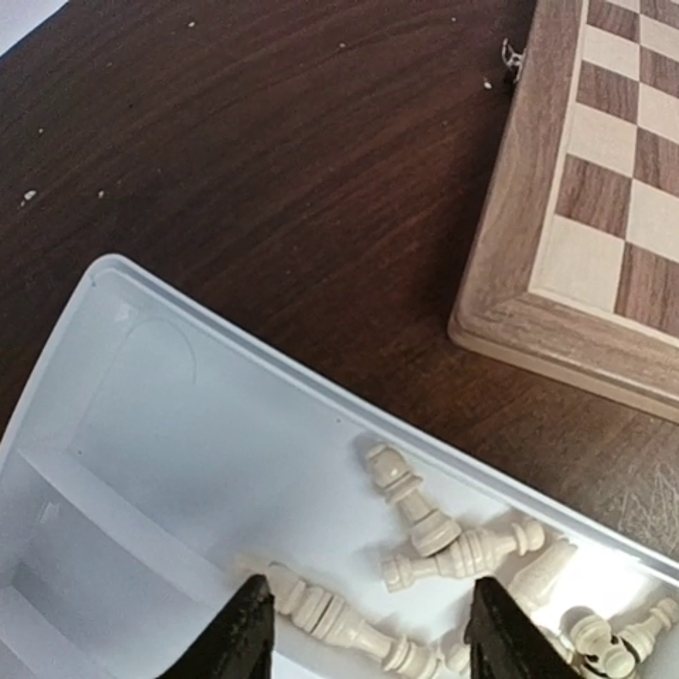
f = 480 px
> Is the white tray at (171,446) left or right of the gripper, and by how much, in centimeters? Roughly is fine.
Left: 8 cm
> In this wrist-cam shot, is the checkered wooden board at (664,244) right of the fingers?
Yes
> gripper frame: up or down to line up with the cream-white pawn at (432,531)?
Down
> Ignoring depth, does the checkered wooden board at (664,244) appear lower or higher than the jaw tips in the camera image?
Higher
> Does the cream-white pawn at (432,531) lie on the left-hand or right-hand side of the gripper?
Right
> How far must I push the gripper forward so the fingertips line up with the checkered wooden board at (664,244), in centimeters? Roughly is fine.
10 cm
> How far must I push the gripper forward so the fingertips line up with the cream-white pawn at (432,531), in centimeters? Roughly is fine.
5 cm
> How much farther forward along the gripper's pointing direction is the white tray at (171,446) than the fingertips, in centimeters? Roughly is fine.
8 cm
